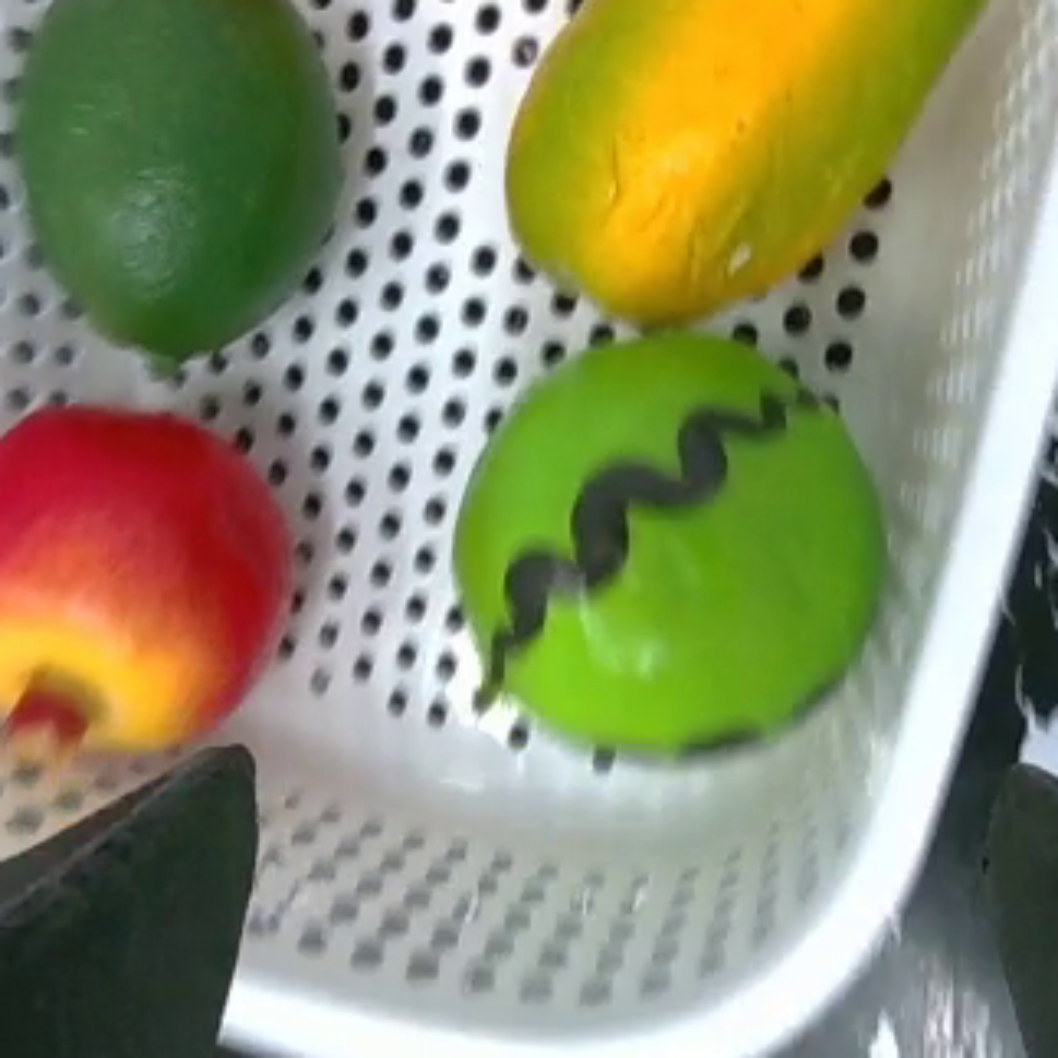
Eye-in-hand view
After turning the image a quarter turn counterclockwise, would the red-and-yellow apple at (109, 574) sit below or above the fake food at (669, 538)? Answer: Below
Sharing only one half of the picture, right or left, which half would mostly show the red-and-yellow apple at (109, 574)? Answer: Left
